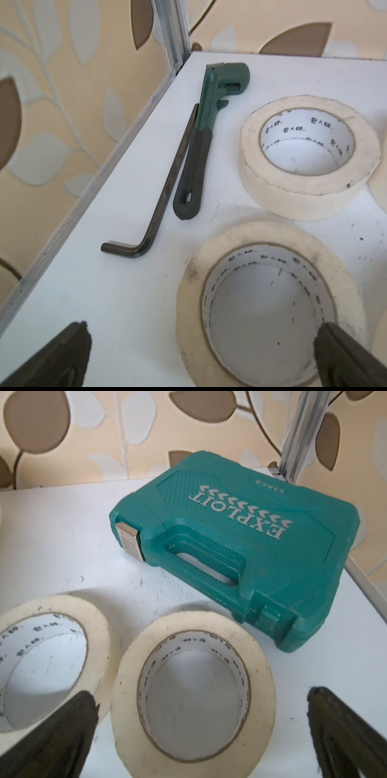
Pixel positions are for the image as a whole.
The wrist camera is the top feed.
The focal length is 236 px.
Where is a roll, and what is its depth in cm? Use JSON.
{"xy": [268, 233], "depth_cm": 16.9}
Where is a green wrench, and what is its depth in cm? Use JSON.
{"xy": [217, 96], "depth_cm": 29.0}
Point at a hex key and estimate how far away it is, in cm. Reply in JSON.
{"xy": [159, 210], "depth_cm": 23.4}
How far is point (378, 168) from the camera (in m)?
0.198
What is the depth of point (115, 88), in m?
0.332
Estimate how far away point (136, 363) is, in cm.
17.2
